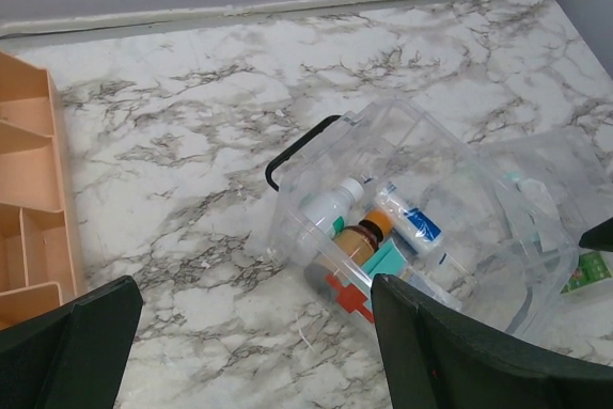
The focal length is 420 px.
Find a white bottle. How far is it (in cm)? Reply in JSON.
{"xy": [412, 223], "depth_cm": 42.7}
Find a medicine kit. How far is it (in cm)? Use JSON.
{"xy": [436, 220], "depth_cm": 47.2}
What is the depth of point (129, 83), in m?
0.477
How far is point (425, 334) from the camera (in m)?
0.100
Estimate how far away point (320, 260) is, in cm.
36.2
